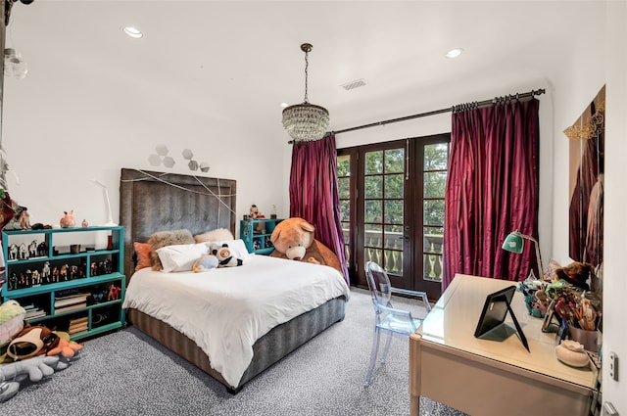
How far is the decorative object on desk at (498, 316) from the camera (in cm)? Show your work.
Endpoints: (487, 295), (530, 351)
Physical size: about 33.3 cm
Size in pixels = sqrt((530 - 487)^2 + (351 - 295)^2) = 71 px
Focal length: about 270 px
Depth = focal length * physical size / size in pixels = 270 * 33.3 / 71 = 126.6 cm
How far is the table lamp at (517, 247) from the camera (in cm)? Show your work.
Endpoints: (503, 241), (543, 272)
Physical size: about 33.4 cm
Size in pixels = sqrt((543 - 503)^2 + (272 - 241)^2) = 51 px
Depth = focal length * physical size / size in pixels = 270 * 33.4 / 51 = 176.8 cm
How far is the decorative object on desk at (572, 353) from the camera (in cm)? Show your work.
Endpoints: (555, 353), (588, 353)
Physical size: about 12.3 cm
Size in pixels = 588 - 555 = 33 px
Depth = focal length * physical size / size in pixels = 270 * 12.3 / 33 = 100.6 cm
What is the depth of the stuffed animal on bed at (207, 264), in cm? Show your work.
Endpoints: (192, 266), (219, 262)
Physical size: about 27.8 cm
Size in pixels = sqrt((219 - 192)^2 + (266 - 262)^2) = 27 px
Depth = focal length * physical size / size in pixels = 270 * 27.8 / 27 = 278.0 cm
